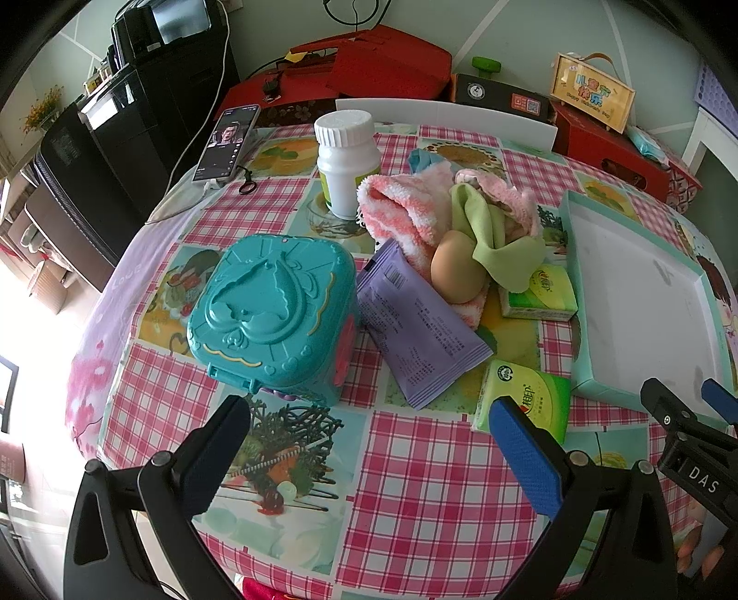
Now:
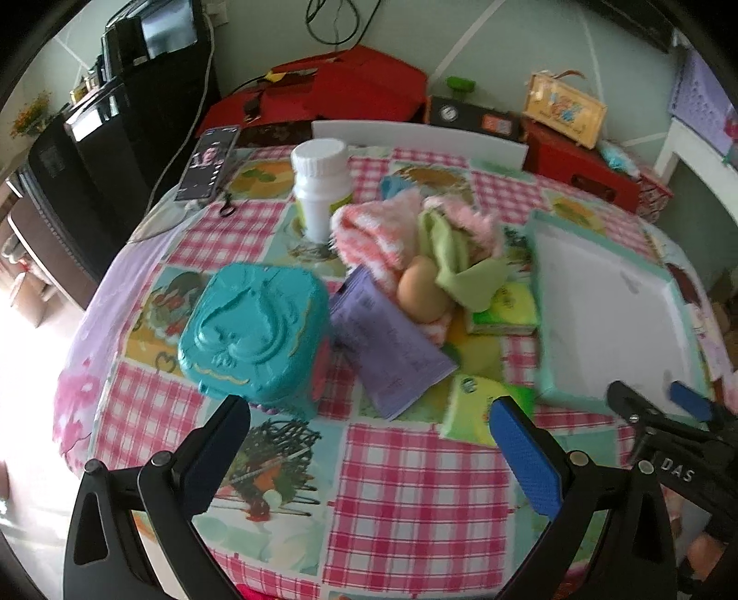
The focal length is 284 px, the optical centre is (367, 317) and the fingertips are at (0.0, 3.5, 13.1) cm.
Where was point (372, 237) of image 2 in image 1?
[402, 209]
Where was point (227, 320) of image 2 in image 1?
[240, 296]
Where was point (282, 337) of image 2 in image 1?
[301, 314]
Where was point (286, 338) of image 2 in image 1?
[305, 315]
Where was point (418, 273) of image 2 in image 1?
[451, 249]
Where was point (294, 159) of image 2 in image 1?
[316, 129]
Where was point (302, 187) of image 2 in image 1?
[325, 159]
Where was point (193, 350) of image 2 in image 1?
[203, 328]
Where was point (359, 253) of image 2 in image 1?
[387, 226]
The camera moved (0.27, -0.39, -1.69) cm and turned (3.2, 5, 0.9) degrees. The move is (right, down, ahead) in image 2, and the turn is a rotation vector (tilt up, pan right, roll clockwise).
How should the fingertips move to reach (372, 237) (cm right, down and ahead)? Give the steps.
Match in image 1: (402, 209)
Lens distortion: too large to triangulate
Estimated depth ~ 20.1 cm
Right of the camera ~ 0.3 cm
Down from the camera ~ -5.9 cm
Offset = (right, down, depth) - fingertips = (0.3, -5.9, 20.1) - (0.0, 3.5, 13.1) = (0.3, -9.4, 7.0) cm
Between the fingers? no
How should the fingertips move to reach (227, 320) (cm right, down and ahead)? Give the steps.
Match in image 1: (240, 296)
Lens distortion: too large to triangulate
Estimated depth ~ 13.8 cm
Right of the camera ~ -7.5 cm
Down from the camera ~ 0.1 cm
Offset = (right, down, depth) - fingertips = (-7.5, 0.1, 13.8) - (0.0, 3.5, 13.1) = (-7.5, -3.4, 0.7) cm
Between the fingers? no
